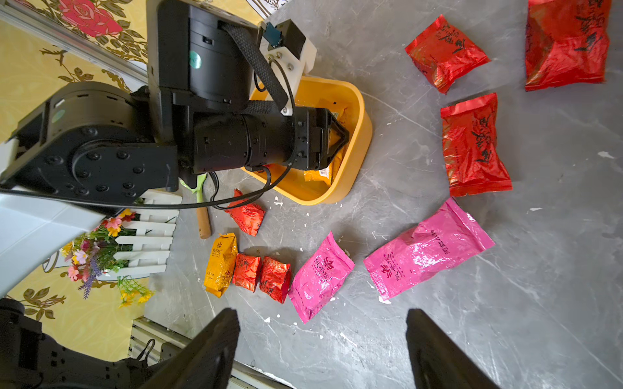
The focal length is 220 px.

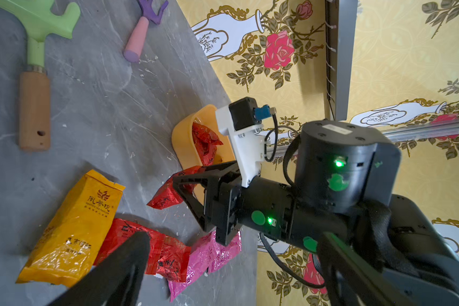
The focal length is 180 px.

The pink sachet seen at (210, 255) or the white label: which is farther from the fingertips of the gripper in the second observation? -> The pink sachet
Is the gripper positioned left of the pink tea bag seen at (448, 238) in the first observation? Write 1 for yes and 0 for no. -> 1
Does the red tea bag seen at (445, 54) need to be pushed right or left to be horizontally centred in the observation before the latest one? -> Left
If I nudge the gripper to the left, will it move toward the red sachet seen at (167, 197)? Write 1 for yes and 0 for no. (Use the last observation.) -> 1
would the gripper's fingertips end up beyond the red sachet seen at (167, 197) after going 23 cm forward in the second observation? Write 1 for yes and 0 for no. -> 1
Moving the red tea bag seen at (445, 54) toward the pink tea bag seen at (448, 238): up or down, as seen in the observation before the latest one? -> Down
